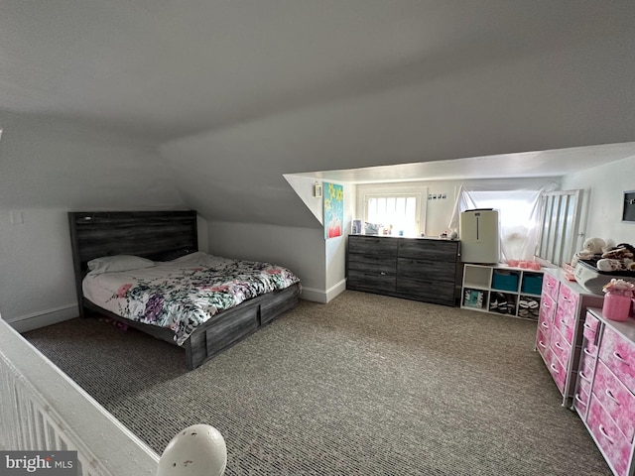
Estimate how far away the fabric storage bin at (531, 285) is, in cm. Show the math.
Edges: (533, 272), (533, 295)
Real size ≈ 28.0 cm
Size in pixels = 295 − 272 = 23 px
Focal length ≈ 260 px
Distance from the camera = focal length × real size / size in pixels = 260 × 28.0 / 23 = 316.5 cm
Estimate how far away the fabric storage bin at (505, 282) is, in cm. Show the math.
Edges: (492, 280), (518, 280)
Real size ≈ 34.7 cm
Size in pixels = 518 − 492 = 26 px
Distance from the camera = focal length × real size / size in pixels = 260 × 34.7 / 26 = 347.0 cm
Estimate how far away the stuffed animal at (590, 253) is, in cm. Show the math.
Edges: (571, 260), (607, 245)
Real size ≈ 31.1 cm
Size in pixels = √((607 − 571)² + (260 − 245)²) = 39 px
Distance from the camera = focal length × real size / size in pixels = 260 × 31.1 / 39 = 207.3 cm
